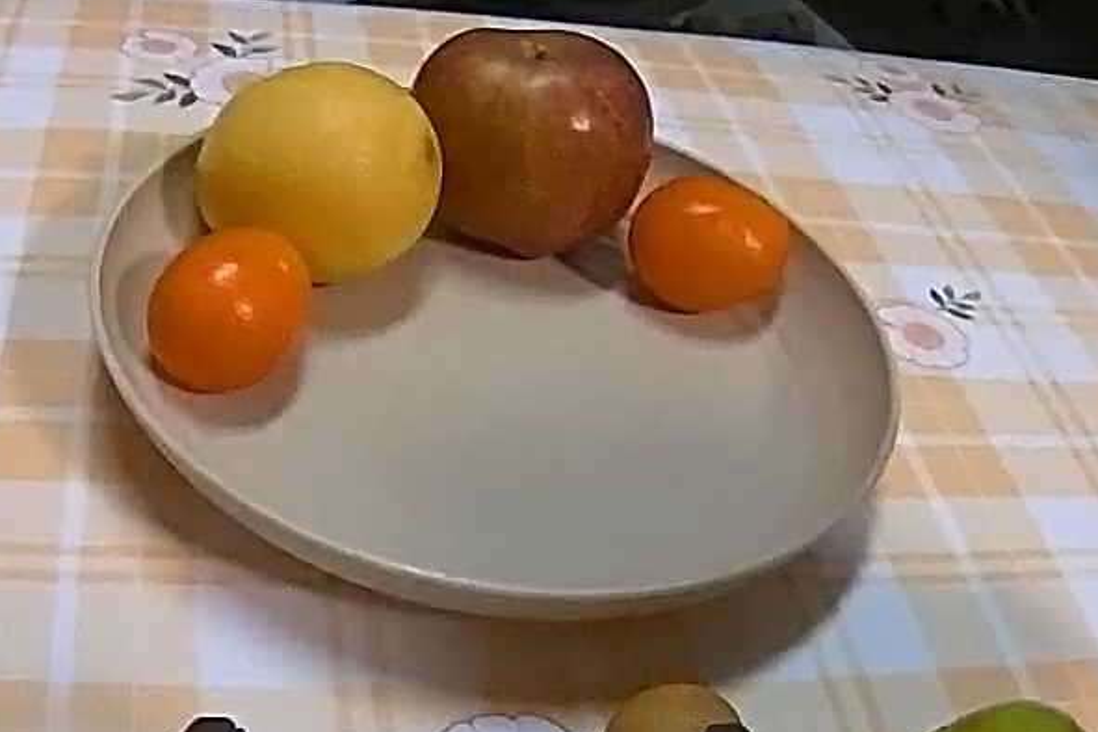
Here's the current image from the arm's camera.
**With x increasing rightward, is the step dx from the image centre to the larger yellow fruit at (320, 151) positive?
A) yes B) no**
B) no

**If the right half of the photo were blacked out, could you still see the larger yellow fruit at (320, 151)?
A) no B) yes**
B) yes

